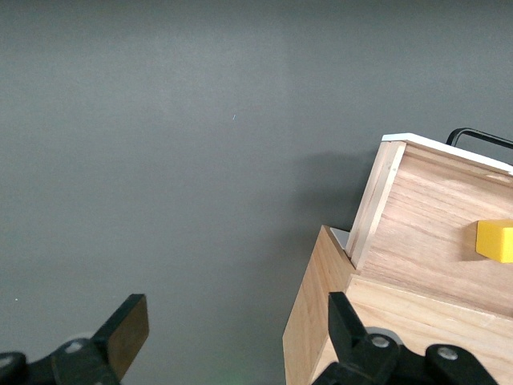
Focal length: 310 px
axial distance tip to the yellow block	25.4 cm
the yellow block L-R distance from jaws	33.0 cm to the right
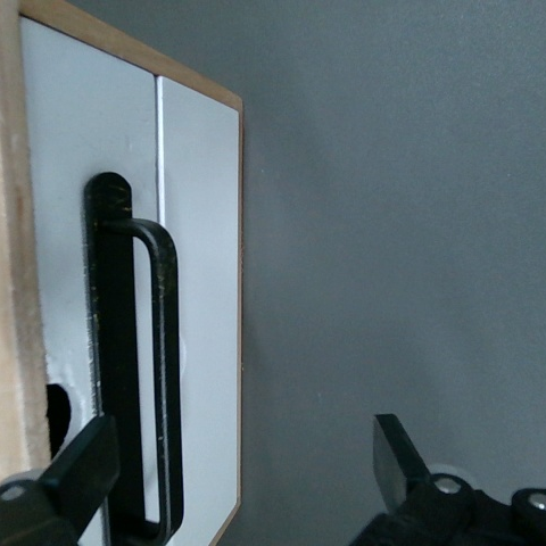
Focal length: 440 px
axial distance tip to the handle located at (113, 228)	4.0 cm
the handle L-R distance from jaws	6.2 cm to the left
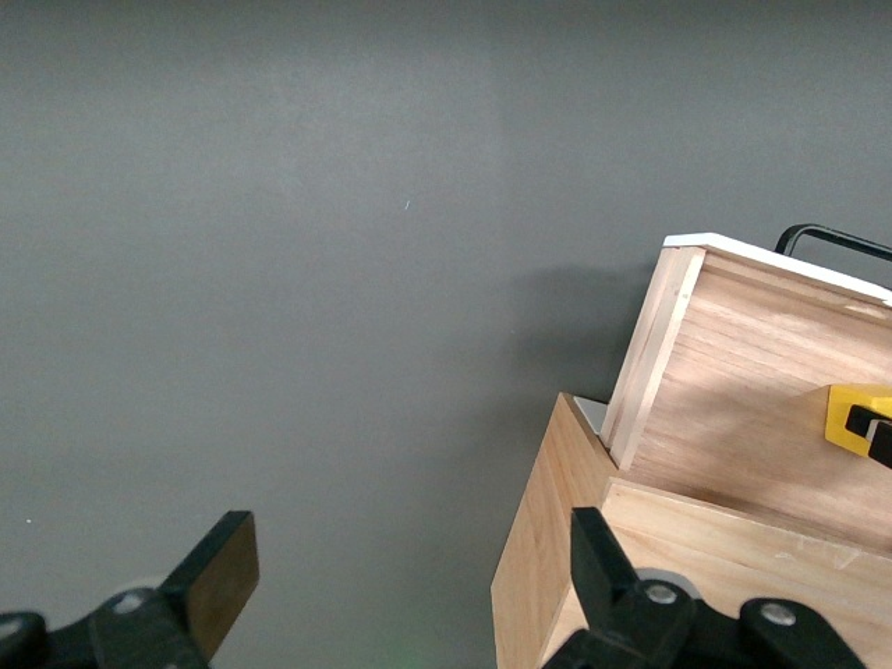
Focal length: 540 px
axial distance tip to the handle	25.0 cm
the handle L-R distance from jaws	26.6 cm to the right
